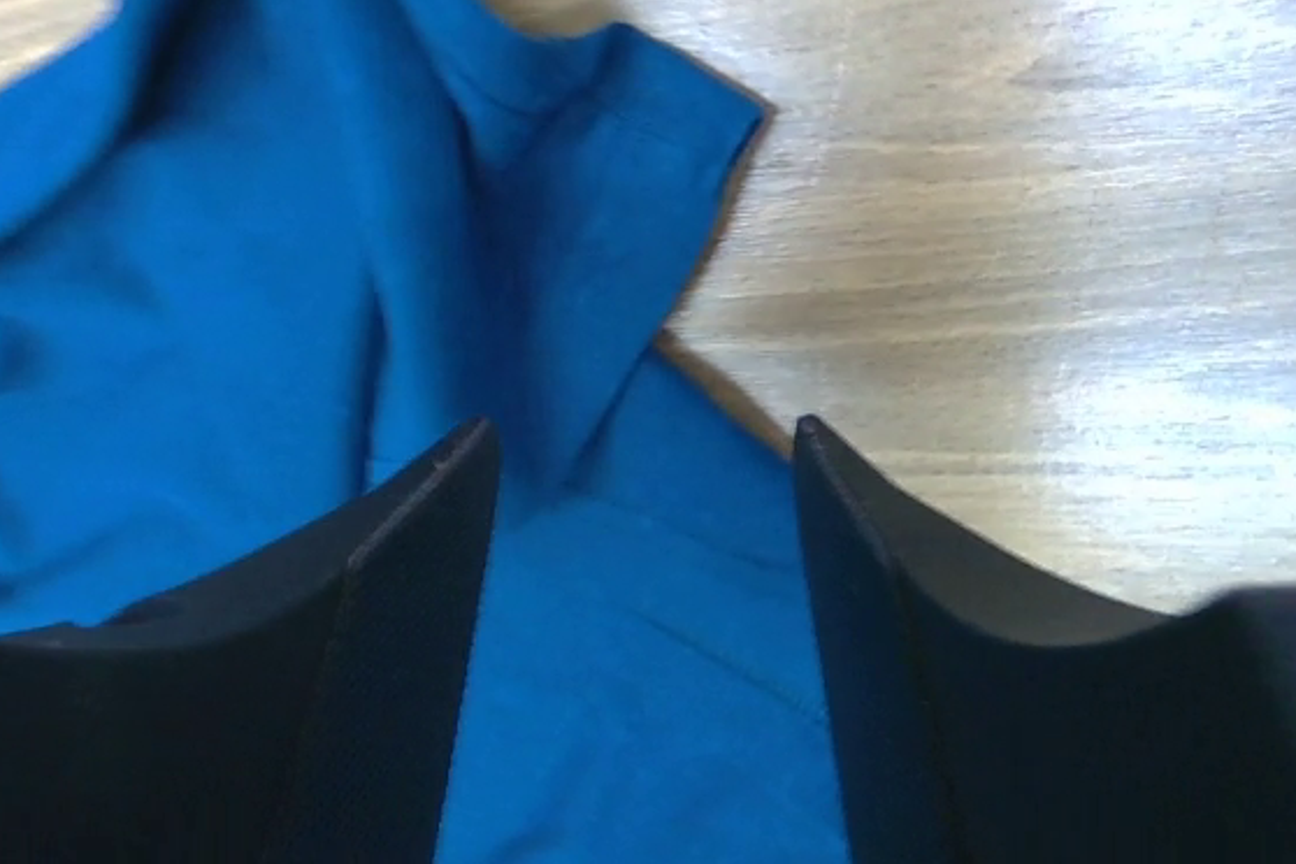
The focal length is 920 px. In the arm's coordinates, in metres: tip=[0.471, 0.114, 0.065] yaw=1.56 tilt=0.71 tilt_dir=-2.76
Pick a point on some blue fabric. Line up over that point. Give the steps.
Blue fabric: pixel (303, 219)
Going straight down, the gripper lands at: (718, 359)
Offset right in the picture ~ -0.092 m
Offset up in the picture ~ 0.028 m
Picture right, in the arm's axes = (cos(yaw), sin(yaw)) = (cos(1.56), sin(1.56)) = (0.011, 1.000)
Picture up, in the arm's axes = (-sin(yaw), cos(yaw)) = (-1.000, 0.011)
Move = offset right * picture right + offset up * picture up = -0.092 * (0.011, 1.000) + 0.028 * (-1.000, 0.011) = (-0.029, -0.092) m
Goal = tip + move = (0.471, 0.114) + (-0.029, -0.092) = (0.442, 0.022) m
Length of the move = sqrt((-0.029)**2 + (-0.092)**2) = 0.096 m
Lined up to begin with (within 0.02 m)? 0.096 >= 0.02, so no
